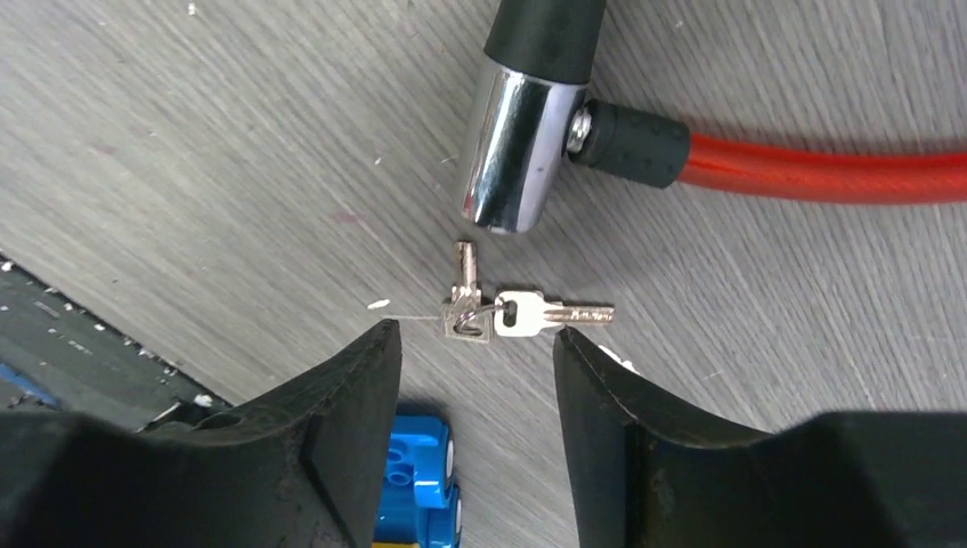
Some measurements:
Prompt: If the camera fired its flash, would the small key at (538, 314) catch more of that light than the chrome cylinder at (525, 105)? Format: JSON
Response: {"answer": "no"}

Prompt: Does the thin silver key at (468, 320) miss out on being the more distant of it and the chrome cylinder at (525, 105) from the lens? Format: JSON
Response: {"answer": "no"}

